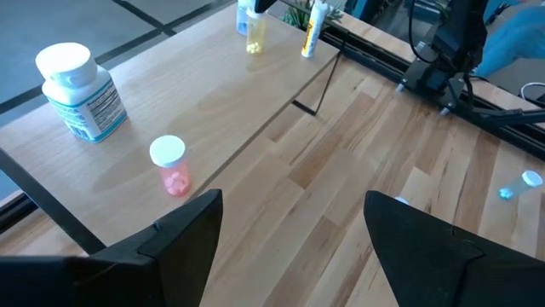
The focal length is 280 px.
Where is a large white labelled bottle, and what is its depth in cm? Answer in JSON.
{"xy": [77, 89], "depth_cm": 23.0}
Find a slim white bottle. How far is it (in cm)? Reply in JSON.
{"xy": [311, 31], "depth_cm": 37.7}
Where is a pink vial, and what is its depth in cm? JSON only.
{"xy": [170, 166], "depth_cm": 21.3}
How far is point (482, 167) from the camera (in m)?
0.526
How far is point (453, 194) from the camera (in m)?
0.483
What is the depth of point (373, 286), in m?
0.377
